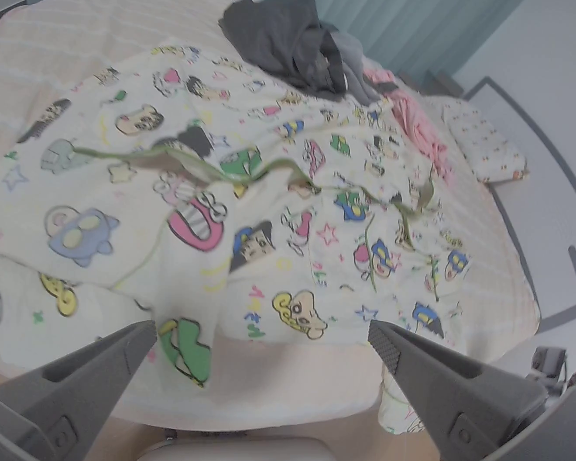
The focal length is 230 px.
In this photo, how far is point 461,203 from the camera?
568 mm

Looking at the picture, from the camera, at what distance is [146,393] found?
4.37 inches

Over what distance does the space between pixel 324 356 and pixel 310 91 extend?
0.41 meters

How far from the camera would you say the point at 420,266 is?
0.924 feet

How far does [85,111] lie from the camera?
15.0 centimetres

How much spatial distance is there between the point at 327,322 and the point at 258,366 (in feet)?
0.23

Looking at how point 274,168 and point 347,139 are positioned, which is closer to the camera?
point 274,168

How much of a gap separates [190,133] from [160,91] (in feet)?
0.31

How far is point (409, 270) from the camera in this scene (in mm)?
268

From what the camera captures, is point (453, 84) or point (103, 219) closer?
point (103, 219)

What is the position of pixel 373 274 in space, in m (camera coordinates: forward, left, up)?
(0.239, -0.093, -0.048)

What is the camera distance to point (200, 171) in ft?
0.52

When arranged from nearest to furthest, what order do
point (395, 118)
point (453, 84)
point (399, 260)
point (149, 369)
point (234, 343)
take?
point (149, 369)
point (234, 343)
point (399, 260)
point (395, 118)
point (453, 84)

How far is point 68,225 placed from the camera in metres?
0.11

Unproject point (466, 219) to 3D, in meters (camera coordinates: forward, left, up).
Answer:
(0.536, -0.489, 0.023)

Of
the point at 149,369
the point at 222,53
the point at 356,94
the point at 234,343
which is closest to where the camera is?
the point at 149,369

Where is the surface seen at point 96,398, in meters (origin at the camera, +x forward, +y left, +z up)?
(0.044, 0.055, -0.052)

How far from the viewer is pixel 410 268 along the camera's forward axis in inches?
10.70

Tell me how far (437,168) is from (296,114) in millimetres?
503

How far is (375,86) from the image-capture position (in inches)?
26.47

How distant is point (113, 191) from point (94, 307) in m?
0.09

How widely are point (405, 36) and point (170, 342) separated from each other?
1976mm

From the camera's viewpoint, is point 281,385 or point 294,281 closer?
point 281,385
